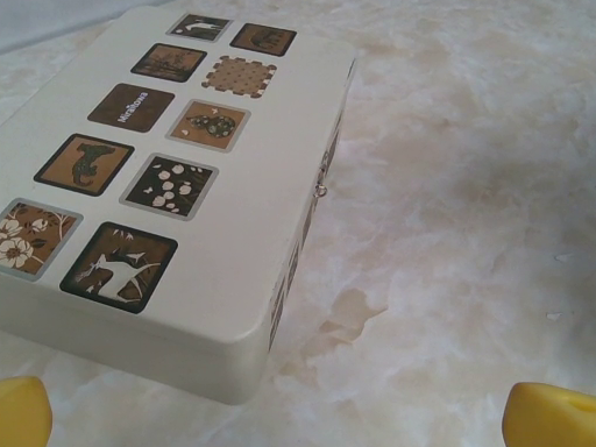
Question: Quick sanity check: the surface at <591, 11> more than 40 centimetres out from the camera?
Answer: Yes.

Question: Could you work out the distance between the surface at <410, 313> and the surface at <228, 57>?
Answer: Somewhere around 20.3 centimetres.

Question: depth from camera for the surface at <410, 313>
Answer: About 28.7 centimetres from the camera.

